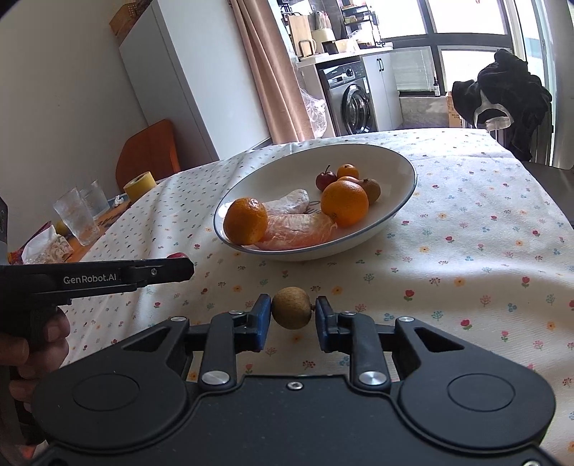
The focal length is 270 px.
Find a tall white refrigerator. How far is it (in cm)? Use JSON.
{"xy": [184, 57], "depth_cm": 81.2}
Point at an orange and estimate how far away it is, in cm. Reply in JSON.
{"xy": [246, 217], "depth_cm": 20.2}
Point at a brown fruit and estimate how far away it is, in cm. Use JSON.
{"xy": [291, 303], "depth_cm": 12.8}
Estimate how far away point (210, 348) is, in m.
0.070
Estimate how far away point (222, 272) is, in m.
0.249
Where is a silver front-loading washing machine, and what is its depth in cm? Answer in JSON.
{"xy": [345, 86], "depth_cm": 159.6}
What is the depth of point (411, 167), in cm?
23.2
